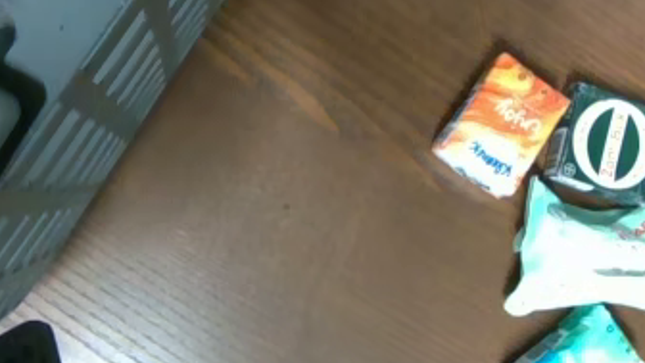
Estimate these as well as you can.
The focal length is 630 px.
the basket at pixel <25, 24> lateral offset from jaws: 5.5 cm left
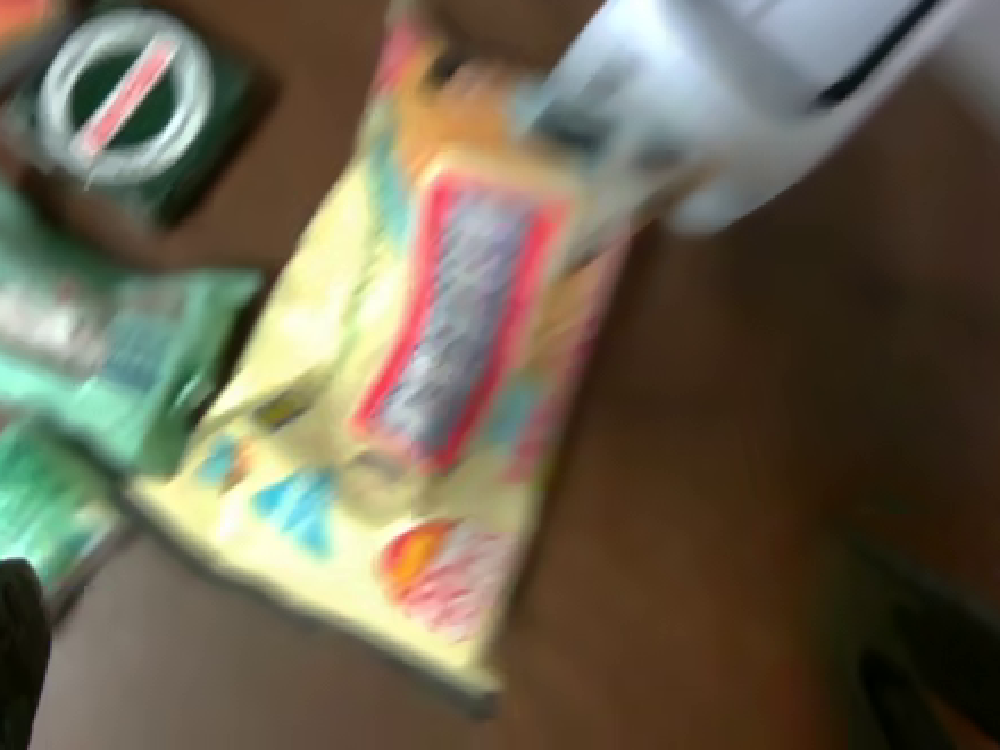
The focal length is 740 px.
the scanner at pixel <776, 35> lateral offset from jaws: 11.8 cm right
